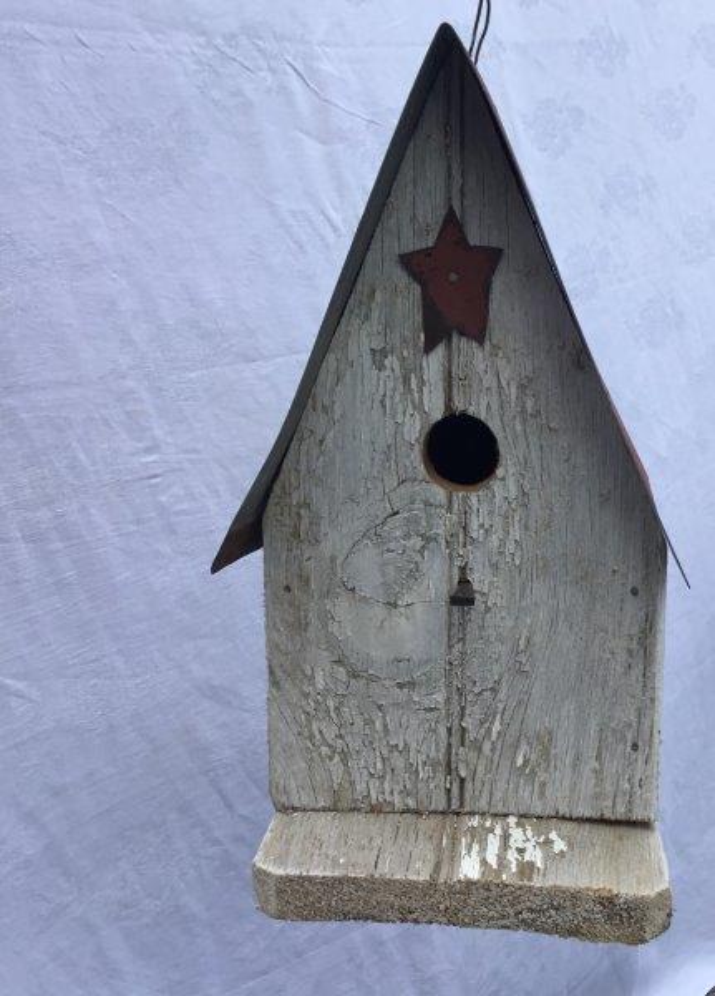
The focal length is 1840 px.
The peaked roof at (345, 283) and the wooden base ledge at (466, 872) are 0.280m apart.
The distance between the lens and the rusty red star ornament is 0.831m.
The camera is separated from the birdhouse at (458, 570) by 0.873m.
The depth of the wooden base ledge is 0.861m.
